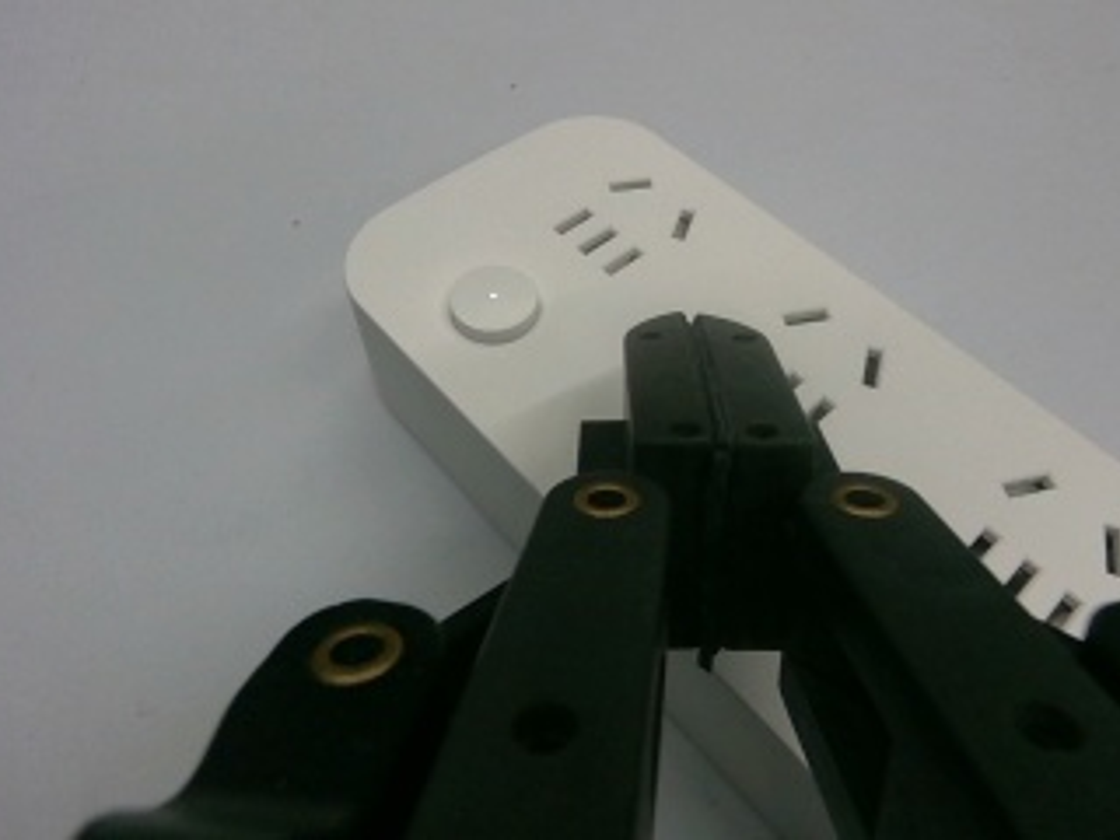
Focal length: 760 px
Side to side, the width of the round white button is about 14 millimetres.
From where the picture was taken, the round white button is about 121 millimetres away.
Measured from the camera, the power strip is 131 millimetres away.
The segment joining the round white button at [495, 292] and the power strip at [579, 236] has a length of 20 millimetres.
